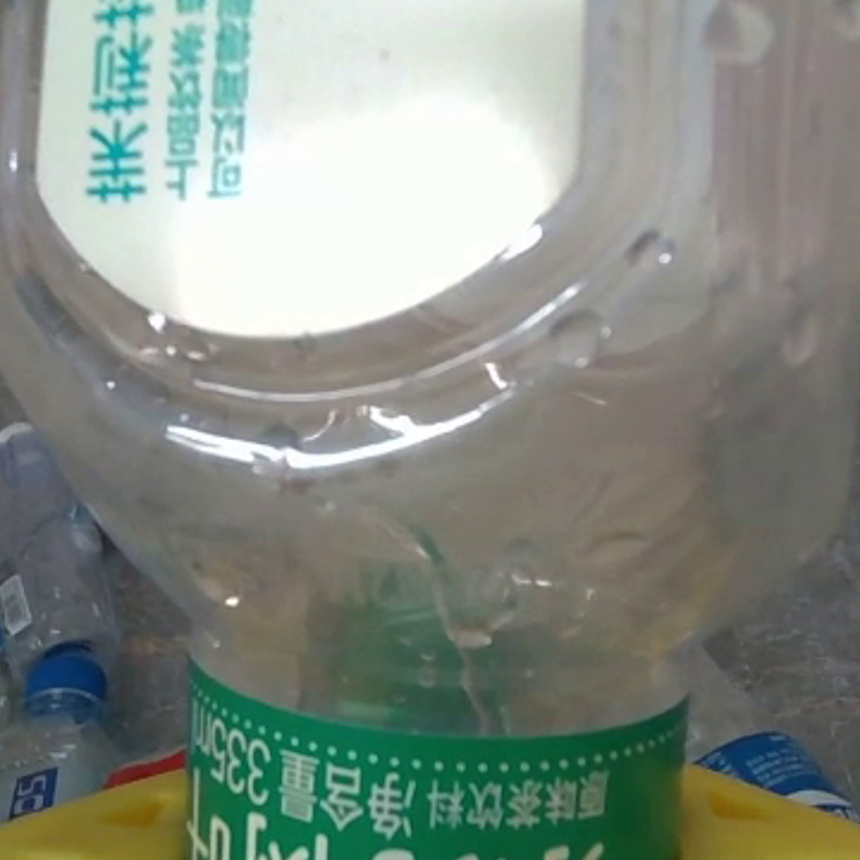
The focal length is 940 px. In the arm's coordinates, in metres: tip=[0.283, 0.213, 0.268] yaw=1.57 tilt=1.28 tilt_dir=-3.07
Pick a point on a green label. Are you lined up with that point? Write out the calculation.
Green label: pixel (438, 854)
Going straight down, the gripper lands at: (438, 811)
Gap right in the image ≈ 0.007 m
Gap up in the image ≈ -0.017 m
Image right, in the arm's axes = (cos(yaw), sin(yaw)) = (cos(1.57), sin(1.57)) = (0.001, 1.000)
Image up, in the arm's axes = (-sin(yaw), cos(yaw)) = (-1.000, 0.001)
Move = gap right × image right + gap up × image up = 0.007 × (0.001, 1.000) + (-0.017) × (-1.000, 0.001) = (0.017, 0.007) m
Goal = tip + move = (0.283, 0.213) + (0.017, 0.007) = (0.300, 0.220) m
Distance to move = √(0.017² + 0.007²) = 0.018 m
Lined up (within 0.02 m)? 0.018 < 0.02, so yes
